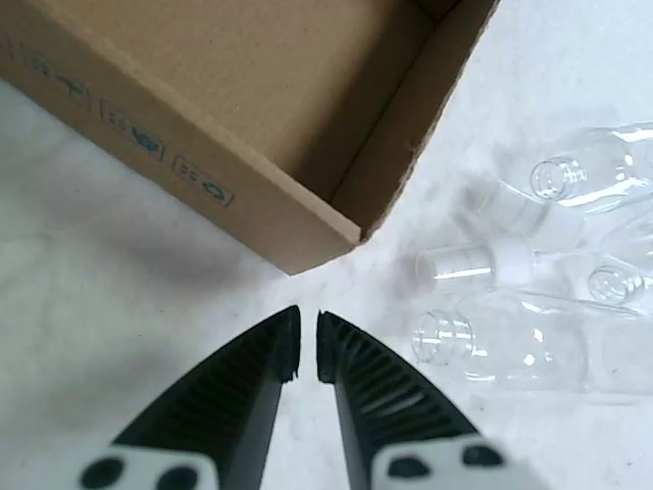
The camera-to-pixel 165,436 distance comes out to 82 mm.
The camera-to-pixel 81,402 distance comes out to 147 mm.
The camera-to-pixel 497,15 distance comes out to 257 mm.
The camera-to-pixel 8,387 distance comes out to 140 mm.
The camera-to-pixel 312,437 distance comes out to 174 mm.
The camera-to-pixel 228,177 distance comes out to 134 mm.
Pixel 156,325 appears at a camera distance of 161 mm.
